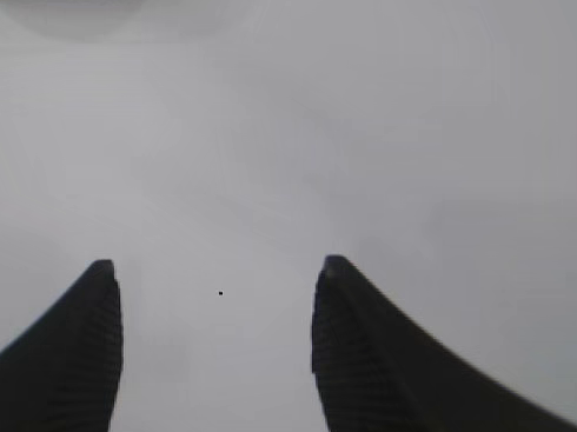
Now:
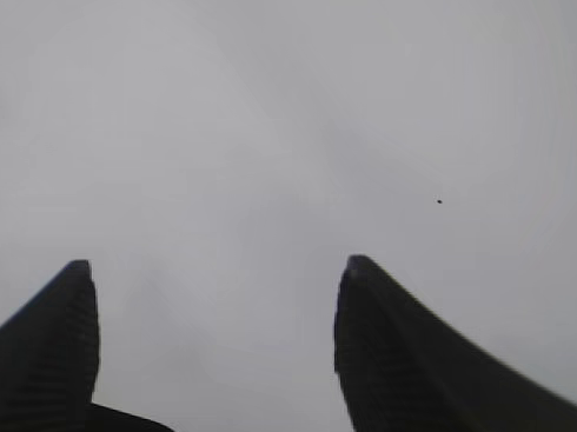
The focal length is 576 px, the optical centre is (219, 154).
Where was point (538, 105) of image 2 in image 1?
[290, 168]
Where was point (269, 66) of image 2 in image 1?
[12, 189]
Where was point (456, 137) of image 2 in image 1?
[221, 218]
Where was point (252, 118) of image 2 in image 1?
[9, 249]
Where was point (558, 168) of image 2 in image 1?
[323, 226]
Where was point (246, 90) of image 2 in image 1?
out of view
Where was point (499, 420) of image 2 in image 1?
on the gripper
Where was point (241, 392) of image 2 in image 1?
out of view
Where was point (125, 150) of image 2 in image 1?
out of view
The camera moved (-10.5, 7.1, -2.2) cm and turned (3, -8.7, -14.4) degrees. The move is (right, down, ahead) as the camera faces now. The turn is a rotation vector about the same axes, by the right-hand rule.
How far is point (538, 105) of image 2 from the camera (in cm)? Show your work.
Match in image 1: (290, 168)
Lens distortion: small
With the camera's turn undone = (290, 168) rotated by (-3, 8.7, 14.4) degrees = (371, 228)
Parallax in x = 371 - 538 = -167 px
Pixels from centre = 371 - 219 = 152 px
Depth = (focal length * move right - pixels from centre * move ahead) / parallax = (576 * (-10.5) - 152 * (-2.2)) / (-167) = (-6048 - (-334.4)) / (-167) = -5713.6 / (-167) = 34.2 cm
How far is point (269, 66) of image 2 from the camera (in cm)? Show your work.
Match in image 1: (12, 189)
Lens distortion: small
With the camera's turn undone = (12, 189) rotated by (-3, 8.7, 14.4) degrees = (99, 177)
Parallax in x = 99 - 269 = -170 px
Pixels from centre = 99 - 219 = -120 px
Depth = (focal length * move right - pixels from centre * move ahead) / parallax = (576 * (-10.5) - (-120) * (-2.2)) / (-170) = (-6048 - 264) / (-170) = -6312 / (-170) = 37.1 cm
